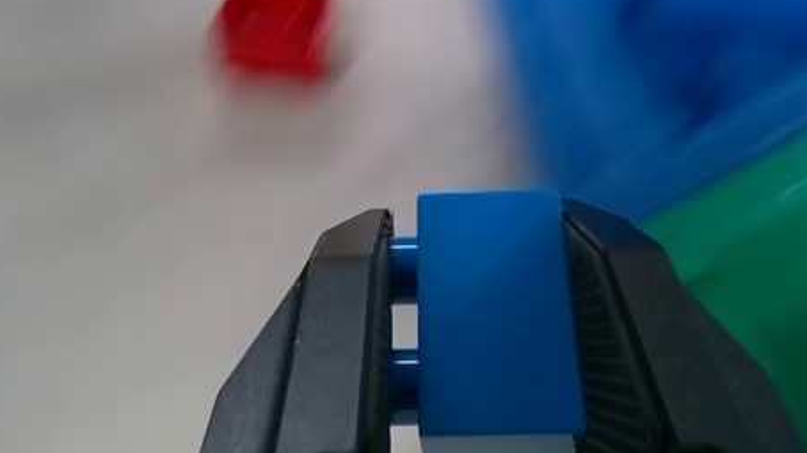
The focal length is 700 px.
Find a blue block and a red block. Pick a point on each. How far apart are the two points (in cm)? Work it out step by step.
Blue block: pixel (498, 350), depth ~ 8.1 cm
Red block: pixel (272, 22), depth ~ 21.5 cm
Gap across the image ~ 8.7 cm
Depth gap = 21.5 - 8.1 = 13.4 cm
Distance = sqrt(gap across the image**2 + depth gap**2) = sqrt(8.7**2 + 13.4**2) = 16.0 cm
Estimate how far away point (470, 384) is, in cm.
7.9
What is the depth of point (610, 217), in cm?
8.9
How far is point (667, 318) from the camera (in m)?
0.07
